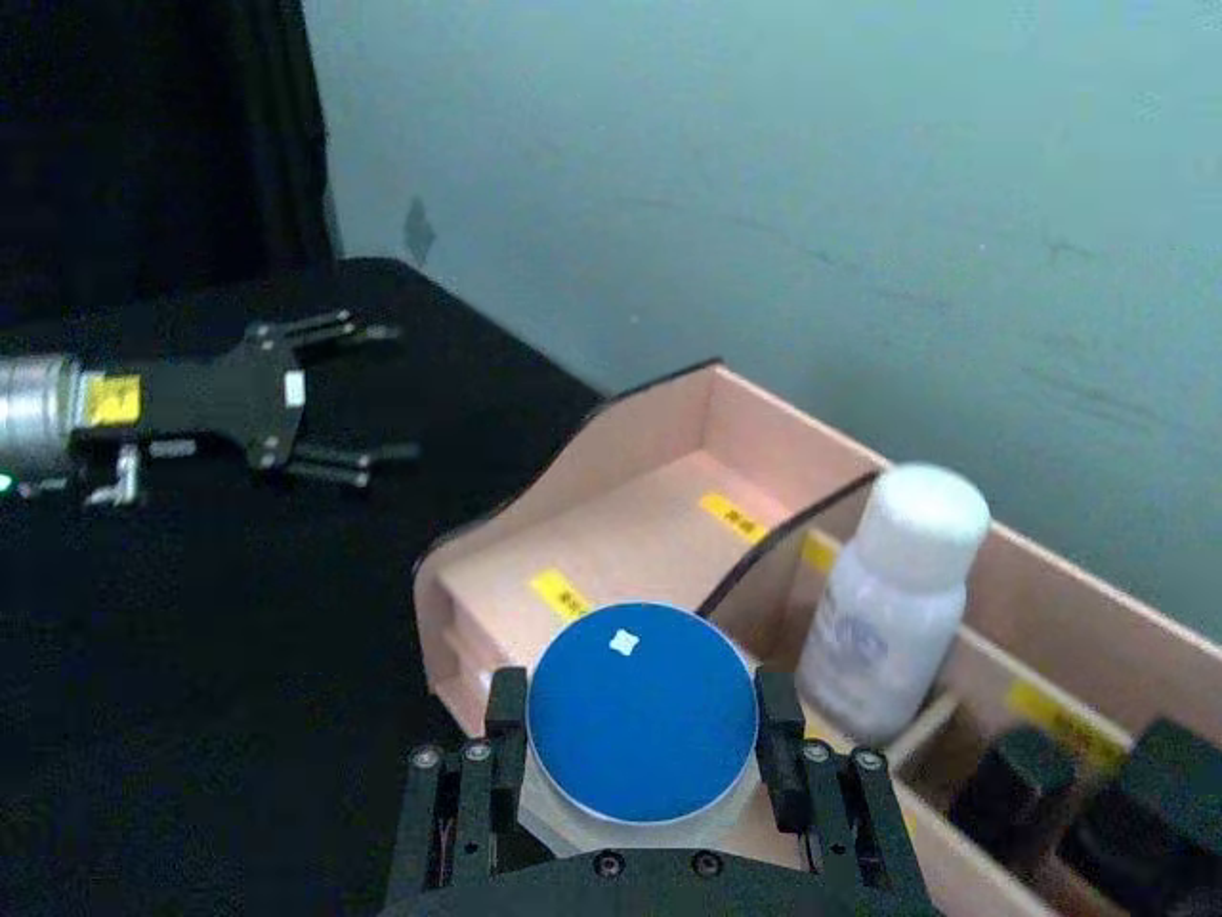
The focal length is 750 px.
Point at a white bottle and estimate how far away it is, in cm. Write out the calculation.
Position in the image: (888, 612)
Edge pixels: (833, 571), (955, 630)
Apparent size = sqrt((955 - 833)^2 + (630 - 571)^2) = 136 px
Real size ≈ 4.2 cm
Depth = focal length * real size / apparent size = 750 * 4.2 / 136 = 23.2 cm
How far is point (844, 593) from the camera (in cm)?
24.6
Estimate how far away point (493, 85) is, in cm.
61.2
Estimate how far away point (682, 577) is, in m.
0.35
